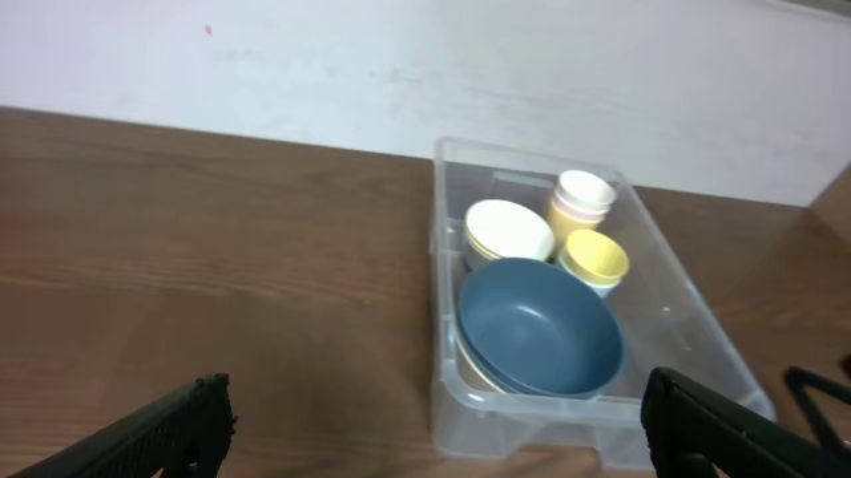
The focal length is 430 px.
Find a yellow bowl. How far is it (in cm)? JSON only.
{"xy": [595, 258], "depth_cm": 50.3}
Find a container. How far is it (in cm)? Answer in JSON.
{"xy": [548, 416], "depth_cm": 30.6}
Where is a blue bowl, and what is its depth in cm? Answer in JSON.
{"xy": [541, 337], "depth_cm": 47.6}
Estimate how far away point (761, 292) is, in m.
0.694
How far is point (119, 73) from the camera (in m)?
0.639
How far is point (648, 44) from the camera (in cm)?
68.5
